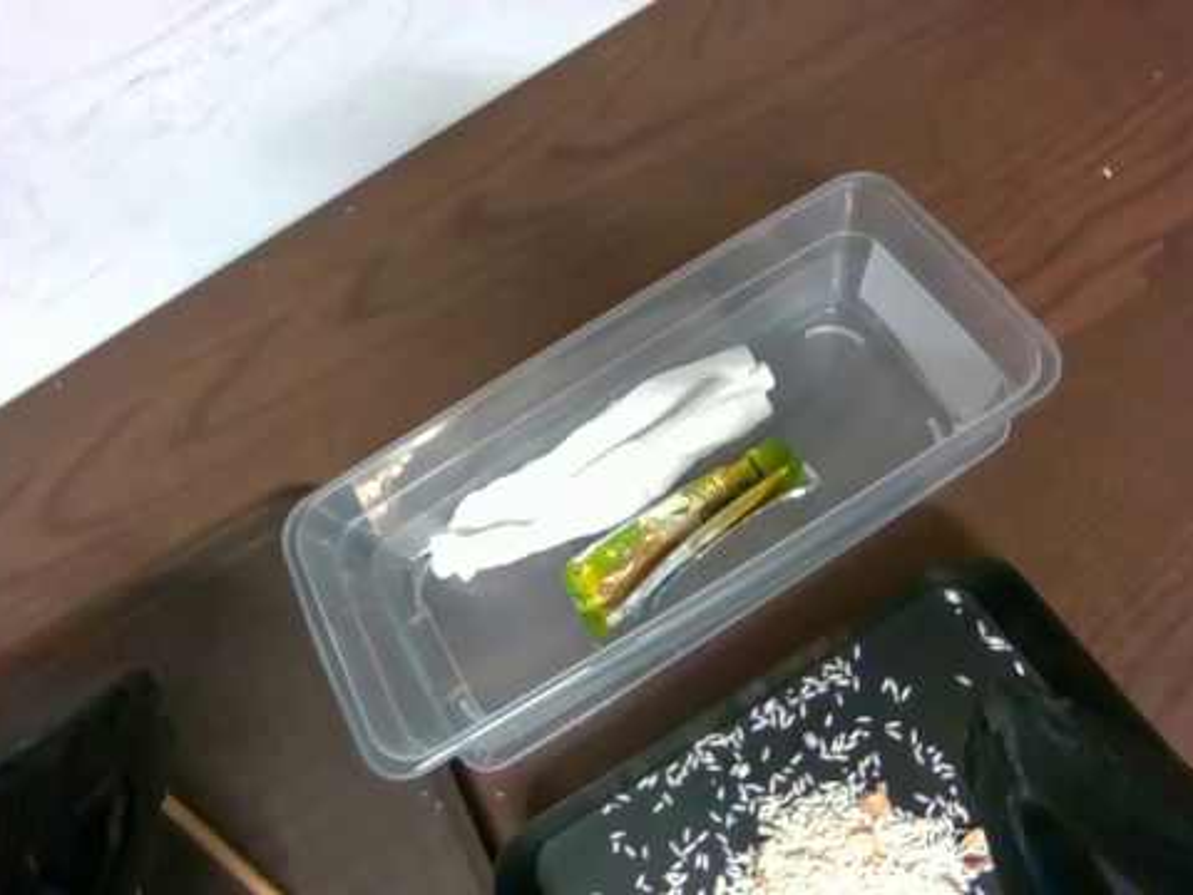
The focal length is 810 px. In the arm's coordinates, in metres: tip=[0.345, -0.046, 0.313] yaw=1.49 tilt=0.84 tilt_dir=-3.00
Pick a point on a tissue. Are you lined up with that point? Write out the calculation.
Tissue: pixel (605, 461)
Spot straight below the gripper: (720, 766)
Gap right in the picture ≈ -0.047 m
Gap up in the picture ≈ 0.146 m
Picture right, in the arm's axes = (cos(yaw), sin(yaw)) = (cos(1.49), sin(1.49)) = (0.081, 0.997)
Picture up, in the arm's axes = (-sin(yaw), cos(yaw)) = (-0.997, 0.081)
Move = gap right × picture right + gap up × picture up = -0.047 × (0.081, 0.997) + 0.146 × (-0.997, 0.081) = (-0.149, -0.035) m
Goal = tip + move = (0.345, -0.046) + (-0.149, -0.035) = (0.196, -0.081) m
Distance to move = √((-0.149)² + (-0.035)²) = 0.153 m
Lined up (within 0.02 m)? 0.153 ≥ 0.02, so no
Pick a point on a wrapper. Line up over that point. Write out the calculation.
Wrapper: pixel (679, 528)
Spot straight below the gripper: (720, 766)
Gap right in the picture ≈ -0.012 m
Gap up in the picture ≈ 0.109 m
Picture right, in the arm's axes = (cos(yaw), sin(yaw)) = (cos(1.49), sin(1.49)) = (0.081, 0.997)
Picture up, in the arm's axes = (-sin(yaw), cos(yaw)) = (-0.997, 0.081)
Move = gap right × picture right + gap up × picture up = -0.012 × (0.081, 0.997) + 0.109 × (-0.997, 0.081) = (-0.110, -0.003) m
Goal = tip + move = (0.345, -0.046) + (-0.110, -0.003) = (0.235, -0.049) m
Distance to move = √((-0.110)² + (-0.003)²) = 0.110 m
Lined up already (within 0.02 m)? 0.110 ≥ 0.02, so no
